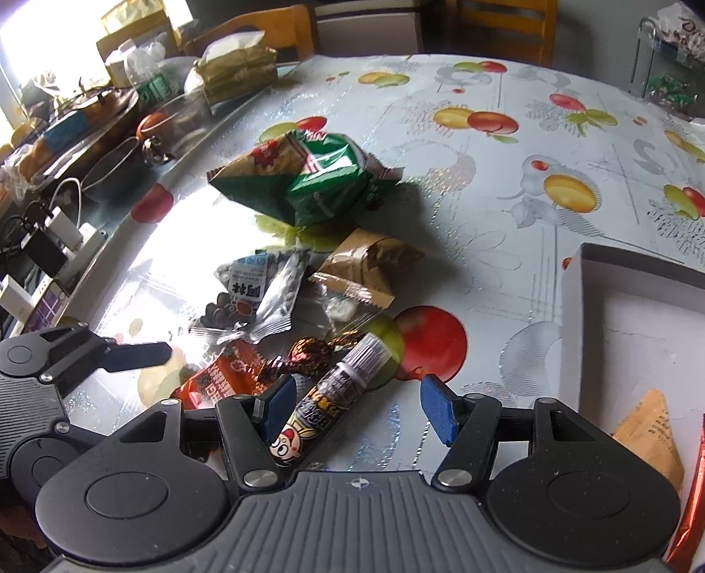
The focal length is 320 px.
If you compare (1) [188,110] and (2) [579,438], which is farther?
(1) [188,110]

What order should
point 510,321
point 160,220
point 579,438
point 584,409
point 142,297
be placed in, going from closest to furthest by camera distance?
point 579,438
point 584,409
point 510,321
point 142,297
point 160,220

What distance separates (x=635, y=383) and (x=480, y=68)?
1.720 feet

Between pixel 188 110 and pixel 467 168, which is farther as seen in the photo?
pixel 188 110

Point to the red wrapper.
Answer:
(692, 507)

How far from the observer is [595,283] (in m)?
0.19

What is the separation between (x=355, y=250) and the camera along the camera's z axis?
8.29 inches

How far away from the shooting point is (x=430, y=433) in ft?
0.57

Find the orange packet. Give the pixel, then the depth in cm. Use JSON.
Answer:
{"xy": [220, 384], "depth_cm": 19.1}

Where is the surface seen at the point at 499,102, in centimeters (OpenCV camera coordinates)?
(18.6, -26.8, 35.0)

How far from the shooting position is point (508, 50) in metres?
0.89

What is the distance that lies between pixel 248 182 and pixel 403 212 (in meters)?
0.13

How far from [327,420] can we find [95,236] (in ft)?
1.33

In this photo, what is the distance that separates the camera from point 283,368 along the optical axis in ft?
0.65

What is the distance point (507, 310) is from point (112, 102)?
2.574 ft

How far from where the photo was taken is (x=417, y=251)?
214 millimetres

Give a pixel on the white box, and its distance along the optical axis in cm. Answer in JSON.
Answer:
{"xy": [573, 308], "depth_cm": 16.6}

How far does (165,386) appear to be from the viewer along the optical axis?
0.720ft

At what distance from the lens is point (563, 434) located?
0.232ft

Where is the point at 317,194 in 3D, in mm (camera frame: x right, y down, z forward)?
(-29, -74, 214)
